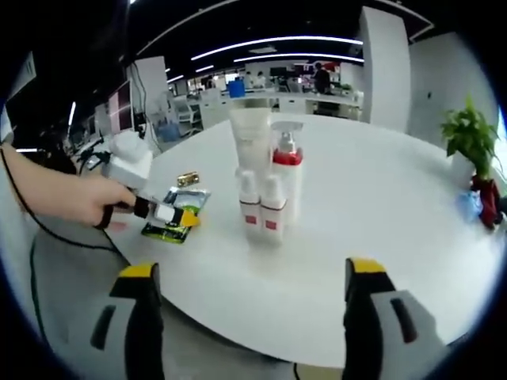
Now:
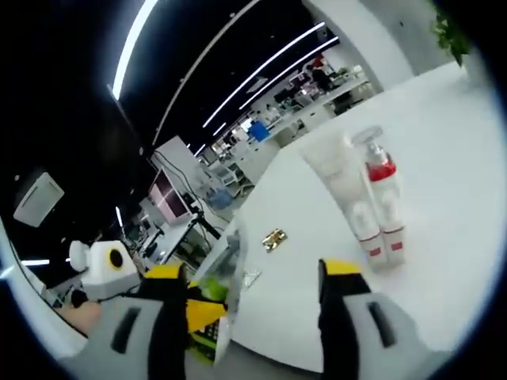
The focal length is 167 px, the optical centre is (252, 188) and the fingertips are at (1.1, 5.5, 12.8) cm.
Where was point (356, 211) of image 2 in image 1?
[243, 174]
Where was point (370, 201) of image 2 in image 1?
[261, 174]
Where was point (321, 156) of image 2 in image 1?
[244, 122]
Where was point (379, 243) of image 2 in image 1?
[256, 213]
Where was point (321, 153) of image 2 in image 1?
[245, 120]
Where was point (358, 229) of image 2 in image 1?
[241, 190]
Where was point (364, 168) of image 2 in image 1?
[273, 149]
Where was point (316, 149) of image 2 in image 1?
[244, 115]
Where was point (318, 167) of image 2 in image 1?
[238, 129]
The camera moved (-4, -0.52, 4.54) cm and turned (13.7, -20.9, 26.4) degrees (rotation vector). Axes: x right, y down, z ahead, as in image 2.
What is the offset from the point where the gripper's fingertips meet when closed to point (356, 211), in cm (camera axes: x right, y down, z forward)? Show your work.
Same point in image 1: (243, 174)
Lens distortion: too large to triangulate
Depth ≈ 14.0 cm
Right of the camera ≈ 10.3 cm
Down from the camera ≈ 2.3 cm
Offset = (right, down, depth) - fingertips = (10.3, 2.3, 14.0) - (1.1, 5.5, 12.8) = (9.2, -3.2, 1.2) cm
If I closed now, would that point be between the fingertips? no
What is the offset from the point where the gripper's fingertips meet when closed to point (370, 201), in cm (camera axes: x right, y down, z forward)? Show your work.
Same point in image 1: (261, 174)
Lens distortion: too large to triangulate
Depth ≈ 13.7 cm
Right of the camera ≈ 12.0 cm
Down from the camera ≈ 1.3 cm
Offset = (right, down, depth) - fingertips = (12.0, 1.3, 13.7) - (1.1, 5.5, 12.8) = (10.9, -4.2, 0.9) cm
If I closed now, would that point be between the fingertips? no
